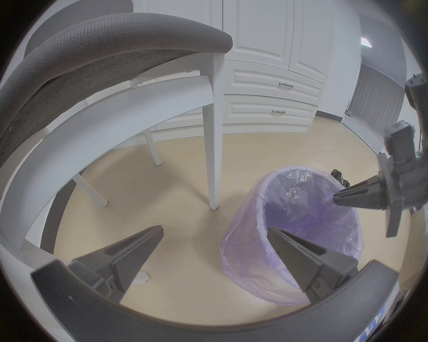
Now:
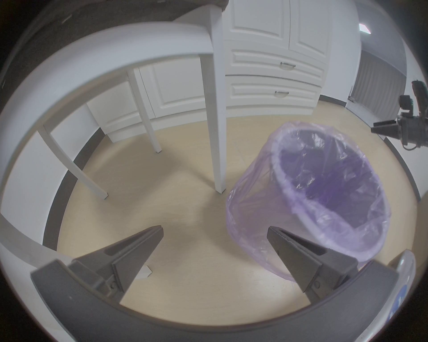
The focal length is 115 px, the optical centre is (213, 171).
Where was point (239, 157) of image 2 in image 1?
[233, 176]
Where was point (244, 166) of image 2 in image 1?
[237, 185]
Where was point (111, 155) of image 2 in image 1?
[111, 163]
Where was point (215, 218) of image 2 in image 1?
[208, 233]
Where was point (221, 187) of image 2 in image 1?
[215, 205]
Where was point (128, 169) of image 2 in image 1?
[128, 179]
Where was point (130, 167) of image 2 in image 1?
[130, 178]
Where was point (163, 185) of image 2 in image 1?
[161, 199]
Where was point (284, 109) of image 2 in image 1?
[279, 127]
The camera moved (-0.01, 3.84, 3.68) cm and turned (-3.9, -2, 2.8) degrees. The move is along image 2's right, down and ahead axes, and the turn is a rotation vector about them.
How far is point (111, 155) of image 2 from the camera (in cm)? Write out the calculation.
In image 1: (111, 163)
Lens distortion: too large to triangulate
Depth: about 56.4 cm
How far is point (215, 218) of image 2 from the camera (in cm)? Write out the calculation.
In image 1: (208, 233)
Lens distortion: too large to triangulate
Depth: about 31.8 cm
